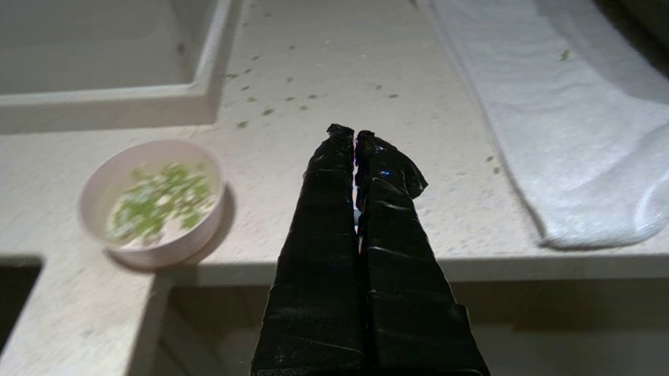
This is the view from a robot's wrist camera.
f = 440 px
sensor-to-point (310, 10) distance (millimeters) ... 634
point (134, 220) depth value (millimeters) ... 363
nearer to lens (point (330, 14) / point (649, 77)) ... point (649, 77)
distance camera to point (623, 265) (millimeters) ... 372
